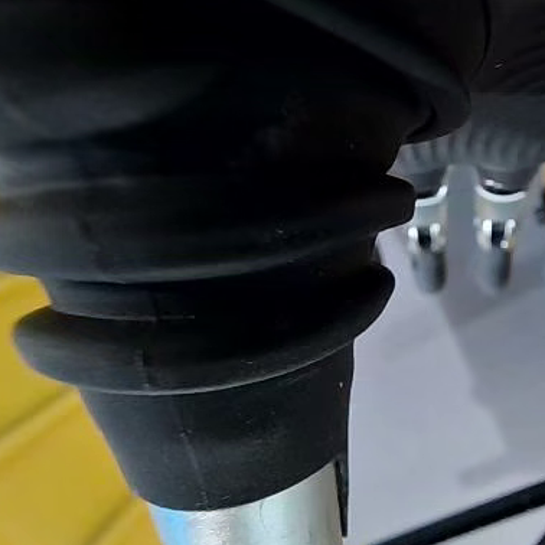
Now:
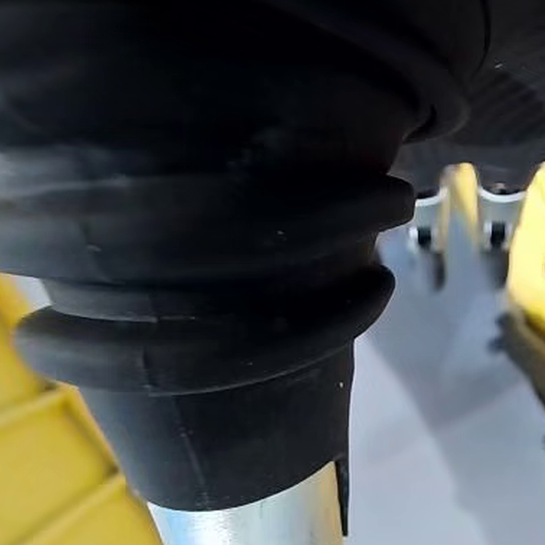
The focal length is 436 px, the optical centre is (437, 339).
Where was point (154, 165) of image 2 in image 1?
on the gripper
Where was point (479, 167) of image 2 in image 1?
on the gripper
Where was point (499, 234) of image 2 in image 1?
on the gripper
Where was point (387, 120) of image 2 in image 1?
on the gripper
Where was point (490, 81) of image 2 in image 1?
on the gripper
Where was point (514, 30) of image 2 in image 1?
on the gripper
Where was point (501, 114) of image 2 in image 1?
on the gripper
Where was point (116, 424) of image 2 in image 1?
on the gripper
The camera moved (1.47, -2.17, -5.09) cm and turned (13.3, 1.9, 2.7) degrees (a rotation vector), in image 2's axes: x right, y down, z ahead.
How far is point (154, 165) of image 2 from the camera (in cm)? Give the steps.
Same point in image 1: it moves with the camera, so can't triangulate
Estimated depth ≈ 4.7 cm
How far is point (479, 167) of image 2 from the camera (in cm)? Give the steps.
Same point in image 1: it moves with the camera, so can't triangulate
Estimated depth ≈ 12.3 cm
